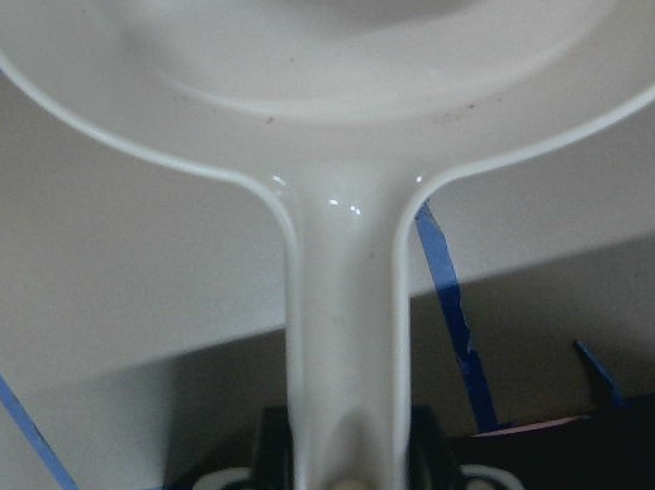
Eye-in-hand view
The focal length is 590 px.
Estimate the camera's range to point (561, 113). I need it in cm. It's about 17.1 cm away.
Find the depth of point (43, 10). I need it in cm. Its depth is about 16.7 cm.
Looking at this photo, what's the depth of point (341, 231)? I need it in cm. Somewhere near 14.0 cm.
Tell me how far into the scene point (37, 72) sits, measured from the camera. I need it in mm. 152 mm or so.
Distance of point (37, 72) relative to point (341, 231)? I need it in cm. roughly 9.1 cm
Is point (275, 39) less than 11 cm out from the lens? no
